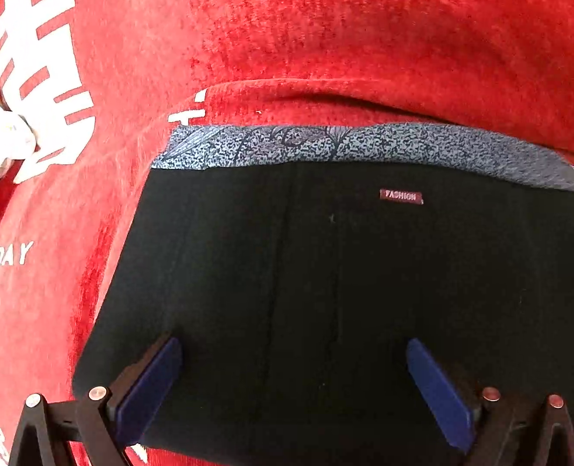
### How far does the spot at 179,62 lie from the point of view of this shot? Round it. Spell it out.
twenty centimetres

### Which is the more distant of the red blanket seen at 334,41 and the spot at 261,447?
the red blanket seen at 334,41

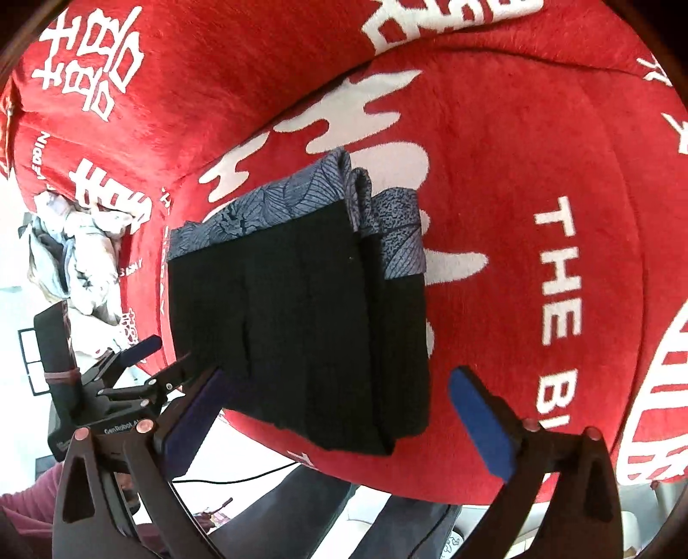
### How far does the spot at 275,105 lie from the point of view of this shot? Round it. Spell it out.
twenty-five centimetres

